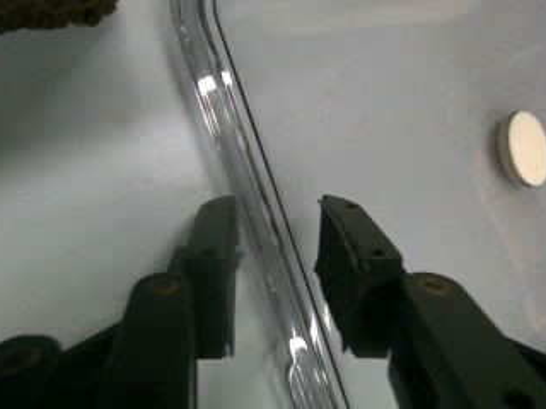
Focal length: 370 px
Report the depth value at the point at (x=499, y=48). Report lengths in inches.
7.7 inches

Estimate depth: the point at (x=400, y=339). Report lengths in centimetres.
6.8 centimetres

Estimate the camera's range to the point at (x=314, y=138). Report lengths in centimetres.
12.7 centimetres

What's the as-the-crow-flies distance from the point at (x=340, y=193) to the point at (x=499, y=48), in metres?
0.133 metres

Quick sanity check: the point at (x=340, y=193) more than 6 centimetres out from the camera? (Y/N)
Y

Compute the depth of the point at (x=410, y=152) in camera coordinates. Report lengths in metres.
0.152 metres

